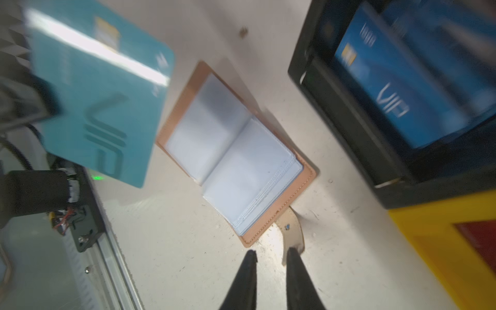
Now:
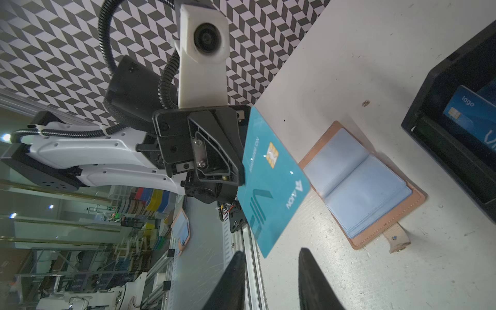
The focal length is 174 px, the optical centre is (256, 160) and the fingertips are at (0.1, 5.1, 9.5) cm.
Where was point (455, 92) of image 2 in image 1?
[353, 17]
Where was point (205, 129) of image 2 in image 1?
out of view
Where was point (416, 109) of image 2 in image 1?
[305, 45]
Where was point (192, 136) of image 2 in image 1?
out of view
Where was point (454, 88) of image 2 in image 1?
[353, 8]
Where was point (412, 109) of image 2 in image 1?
[301, 45]
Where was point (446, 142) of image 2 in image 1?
[338, 100]
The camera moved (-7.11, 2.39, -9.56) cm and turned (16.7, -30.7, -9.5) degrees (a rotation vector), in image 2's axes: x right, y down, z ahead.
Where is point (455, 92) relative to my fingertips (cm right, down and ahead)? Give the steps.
Match in image 1: (353, 17)
Lens distortion: small
Corrected for the turn = (353, 17) rotated by (-16.7, 30.7, 9.5) degrees = (533, 59)
Disparity in x = 533 − 455 = 78 px
Pixels from centre = 533 − 256 = 277 px
Depth = (focal length × move right − pixels from centre × move ahead) ÷ disparity = (174 × (-7.11) − 277 × (-9.56)) ÷ 78 = (-1237.14 − (-2648.12)) ÷ 78 = 1410.98 ÷ 78 = 18.1 cm
Right of the camera ≈ 20.7 cm
Down from the camera ≈ -6.7 cm
Offset = (right, down, depth) − fingertips = (20.7, -6.7, 18.1) − (0.1, 5.1, 9.5) = (20.6, -11.8, 8.6) cm
Would the fingertips close on that exact spot? no
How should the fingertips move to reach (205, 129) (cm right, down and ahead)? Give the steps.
Match in image 1: out of view, so can't triangulate
Depth ≈ 14.9 cm
Right of the camera ≈ -4.5 cm
Down from the camera ≈ -2.5 cm
Offset = (right, down, depth) − fingertips = (-4.5, -2.5, 14.9) − (0.1, 5.1, 9.5) = (-4.6, -7.6, 5.4) cm
Would the fingertips close on that exact spot? no
